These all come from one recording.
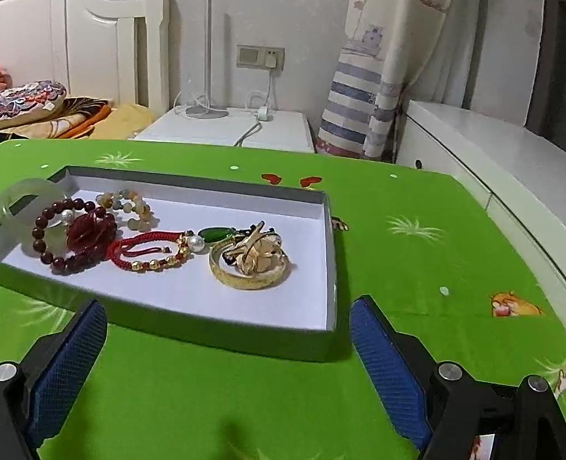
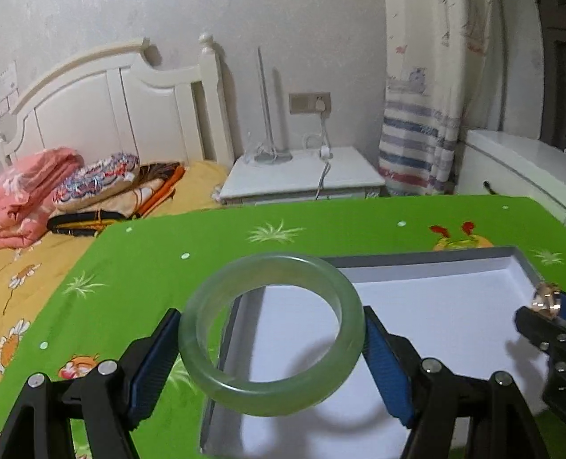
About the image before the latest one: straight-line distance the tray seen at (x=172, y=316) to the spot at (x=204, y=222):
141 mm
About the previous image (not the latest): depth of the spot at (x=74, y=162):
402 mm
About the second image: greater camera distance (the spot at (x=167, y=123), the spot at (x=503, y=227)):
The spot at (x=167, y=123)
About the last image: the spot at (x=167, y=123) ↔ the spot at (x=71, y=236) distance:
619 mm
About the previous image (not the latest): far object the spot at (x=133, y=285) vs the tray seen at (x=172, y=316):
The spot at (x=133, y=285)
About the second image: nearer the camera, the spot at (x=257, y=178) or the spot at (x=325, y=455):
The spot at (x=325, y=455)
